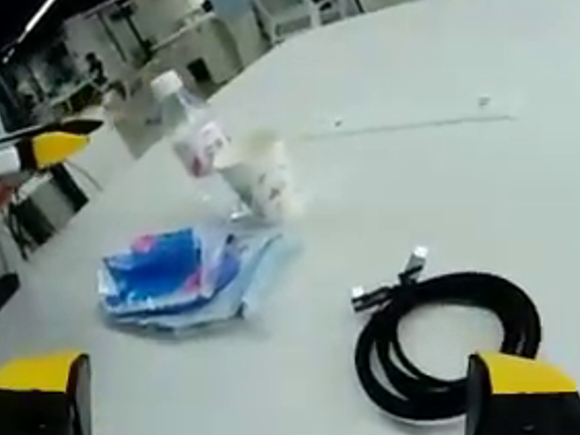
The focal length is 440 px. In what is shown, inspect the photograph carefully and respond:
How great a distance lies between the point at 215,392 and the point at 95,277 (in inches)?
12.43

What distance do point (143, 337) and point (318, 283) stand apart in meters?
0.177

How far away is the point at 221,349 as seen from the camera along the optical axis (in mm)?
333

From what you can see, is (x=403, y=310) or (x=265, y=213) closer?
(x=403, y=310)

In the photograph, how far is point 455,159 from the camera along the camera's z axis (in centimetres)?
38.8

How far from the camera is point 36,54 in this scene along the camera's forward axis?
14.950ft

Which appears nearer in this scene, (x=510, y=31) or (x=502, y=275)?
(x=502, y=275)

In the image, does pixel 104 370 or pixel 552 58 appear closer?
pixel 104 370

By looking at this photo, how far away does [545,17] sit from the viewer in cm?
53.5

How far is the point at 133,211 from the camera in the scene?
0.660 meters

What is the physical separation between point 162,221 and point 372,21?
71.0 centimetres

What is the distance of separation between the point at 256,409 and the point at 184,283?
0.159m

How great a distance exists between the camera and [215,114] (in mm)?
891

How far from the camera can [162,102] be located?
0.440 meters

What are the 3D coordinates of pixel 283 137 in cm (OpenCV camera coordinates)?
(-0.9, -11.7, 62.5)

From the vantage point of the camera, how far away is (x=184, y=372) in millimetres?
328

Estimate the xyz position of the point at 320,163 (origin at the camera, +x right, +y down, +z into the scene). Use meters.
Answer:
(0.036, -0.062, 0.506)
